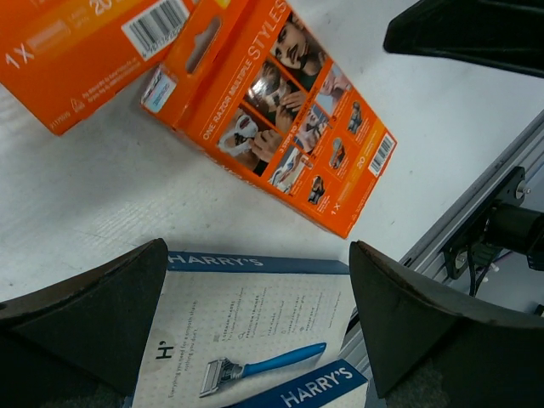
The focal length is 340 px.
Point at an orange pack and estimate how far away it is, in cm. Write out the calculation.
Location: (265, 102)
Endpoints: (238, 175), (317, 43)
Size in the image = √((317 − 238)² + (175 − 43)²) = 154 px
Actual size ≈ 9.9 cm
Distance from the camera = focal length × actual size ÷ size in the image = 340 × 9.9 ÷ 154 = 21.9 cm
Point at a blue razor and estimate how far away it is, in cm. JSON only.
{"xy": [222, 370], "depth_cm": 24.0}
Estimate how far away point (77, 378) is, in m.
0.081
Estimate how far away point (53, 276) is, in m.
0.196
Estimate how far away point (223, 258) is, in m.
0.242
